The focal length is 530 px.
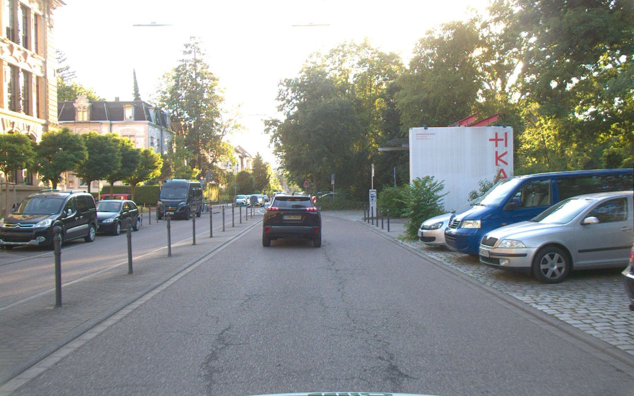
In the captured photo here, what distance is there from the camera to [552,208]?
10.6 m

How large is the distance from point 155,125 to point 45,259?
60151 mm

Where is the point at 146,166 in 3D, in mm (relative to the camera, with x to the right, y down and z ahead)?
(-15769, -2391, 47719)

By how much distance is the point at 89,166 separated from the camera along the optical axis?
122ft

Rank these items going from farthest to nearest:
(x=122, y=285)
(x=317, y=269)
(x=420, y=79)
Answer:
1. (x=420, y=79)
2. (x=317, y=269)
3. (x=122, y=285)

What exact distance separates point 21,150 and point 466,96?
24434 millimetres

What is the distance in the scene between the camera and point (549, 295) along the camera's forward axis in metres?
8.05

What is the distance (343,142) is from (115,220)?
33.4 metres

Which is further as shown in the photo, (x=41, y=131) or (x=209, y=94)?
(x=209, y=94)

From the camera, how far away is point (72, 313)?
22.2ft

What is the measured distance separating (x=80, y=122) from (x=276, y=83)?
30.3 metres

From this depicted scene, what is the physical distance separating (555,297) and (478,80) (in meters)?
27.0

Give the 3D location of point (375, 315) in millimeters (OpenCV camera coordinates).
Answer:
(691, 1483, 6858)

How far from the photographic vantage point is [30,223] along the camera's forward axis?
16.5 m

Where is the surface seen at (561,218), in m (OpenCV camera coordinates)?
(4.40, 0.41, 9.80)

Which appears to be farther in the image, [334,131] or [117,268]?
[334,131]

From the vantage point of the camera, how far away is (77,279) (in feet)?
33.4

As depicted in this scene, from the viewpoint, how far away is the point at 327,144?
194ft

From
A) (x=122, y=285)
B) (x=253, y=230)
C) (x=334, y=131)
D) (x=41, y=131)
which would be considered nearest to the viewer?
(x=122, y=285)

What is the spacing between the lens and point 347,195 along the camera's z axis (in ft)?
166

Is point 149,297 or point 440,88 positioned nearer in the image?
point 149,297

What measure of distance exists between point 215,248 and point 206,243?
1786mm

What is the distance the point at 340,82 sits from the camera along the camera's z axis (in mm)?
59118
